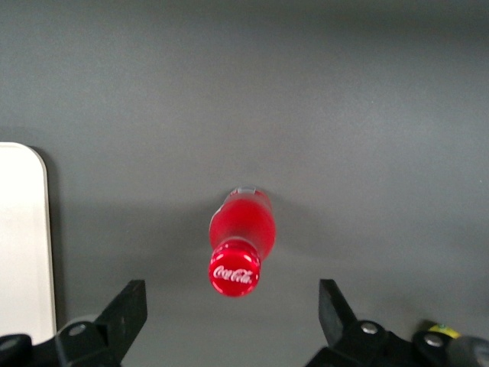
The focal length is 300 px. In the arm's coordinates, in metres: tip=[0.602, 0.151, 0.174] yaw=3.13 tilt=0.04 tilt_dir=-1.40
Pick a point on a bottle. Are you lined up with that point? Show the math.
Bottle: at (238, 241)
Spot straight below the gripper: (229, 283)
Error right in the picture ≈ 0.005 m
Error up in the picture ≈ 0.020 m
Picture right, in the arm's axes = (cos(yaw), sin(yaw)) = (cos(3.13), sin(3.13)) = (-1.000, 0.012)
Picture up, in the arm's axes = (-sin(yaw), cos(yaw)) = (-0.012, -1.000)
Move = error right × picture right + error up × picture up = 0.005 × (-1.000, 0.012) + 0.020 × (-0.012, -1.000) = (-0.005, -0.020) m
Target = tip + move = (0.602, 0.151) + (-0.005, -0.020) = (0.597, 0.131) m
Length of the move = √((-0.005)² + (-0.020)²) = 0.021 m
Lined up (within 0.02 m)? 0.021 ≥ 0.02, so no
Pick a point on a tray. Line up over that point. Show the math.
Tray: at (23, 238)
Spot straight below the gripper: (229, 283)
Error right in the picture ≈ -0.240 m
Error up in the picture ≈ -0.016 m, ignoring height (the point only appears above the landing spot because of the viewpoint)
Picture right, in the arm's axes = (cos(yaw), sin(yaw)) = (cos(3.13), sin(3.13)) = (-1.000, 0.012)
Picture up, in the arm's axes = (-sin(yaw), cos(yaw)) = (-0.012, -1.000)
Move = error right × picture right + error up × picture up = -0.240 × (-1.000, 0.012) + (-0.016) × (-0.012, -1.000) = (0.240, 0.013) m
Target = tip + move = (0.602, 0.151) + (0.240, 0.013) = (0.842, 0.164) m
Length of the move = √(0.240² + 0.013²) = 0.240 m
Lined up before moving (within 0.02 m)? 0.240 ≥ 0.02, so no
